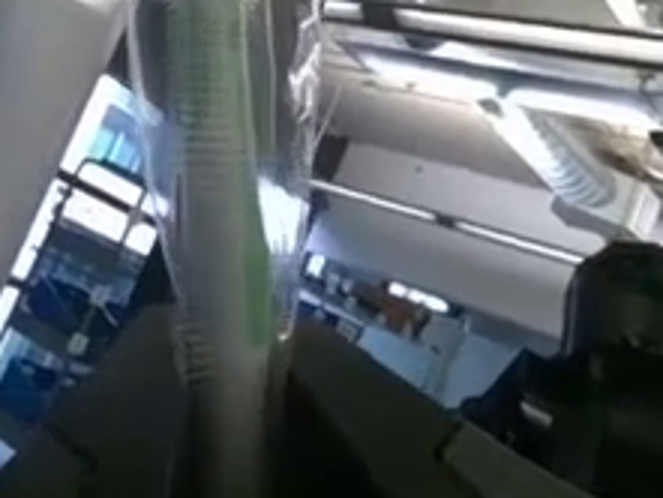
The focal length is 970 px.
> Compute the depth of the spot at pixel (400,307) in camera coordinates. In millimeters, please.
5093 mm or so.
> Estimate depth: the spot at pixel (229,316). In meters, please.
It's about 0.084 m away.
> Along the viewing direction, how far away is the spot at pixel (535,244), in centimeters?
It's 495.1 cm away.
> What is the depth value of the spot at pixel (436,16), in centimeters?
Somewhere near 310.3 cm.
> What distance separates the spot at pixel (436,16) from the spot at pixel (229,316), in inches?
It's about 123.0 in.
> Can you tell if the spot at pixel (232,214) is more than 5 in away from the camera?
No
